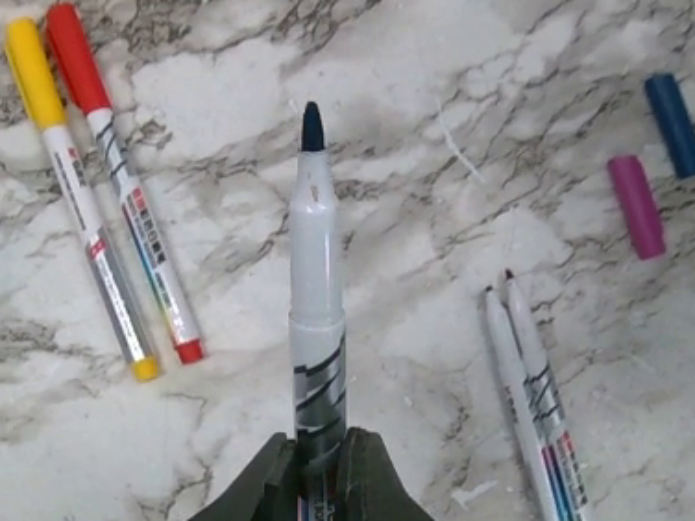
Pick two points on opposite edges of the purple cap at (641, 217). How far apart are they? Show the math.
Actual size: about 4.1 cm
Endpoints: (621, 155), (654, 255)
Apparent size = sqrt((654 - 621)^2 + (255 - 155)^2) = 105 px
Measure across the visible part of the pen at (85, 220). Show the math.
Actual size: about 14.0 cm
Endpoints: (14, 21), (142, 379)
Apparent size = sqrt((142 - 14)^2 + (379 - 21)^2) = 380 px
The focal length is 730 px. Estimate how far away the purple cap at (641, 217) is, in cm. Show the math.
Distance = focal length * actual size / apparent size = 730 * 4.1 / 105 = 28.5 cm
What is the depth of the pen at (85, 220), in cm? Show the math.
Distance = focal length * actual size / apparent size = 730 * 14.0 / 380 = 26.9 cm
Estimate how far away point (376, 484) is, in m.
0.112
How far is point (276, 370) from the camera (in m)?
0.282
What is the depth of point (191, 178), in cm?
27.9
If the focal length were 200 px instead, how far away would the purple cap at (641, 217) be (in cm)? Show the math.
Distance = focal length * actual size / apparent size = 200 * 4.1 / 105 = 7.8 cm
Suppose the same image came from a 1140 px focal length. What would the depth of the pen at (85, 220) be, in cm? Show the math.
Distance = focal length * actual size / apparent size = 1140 * 14.0 / 380 = 42.0 cm
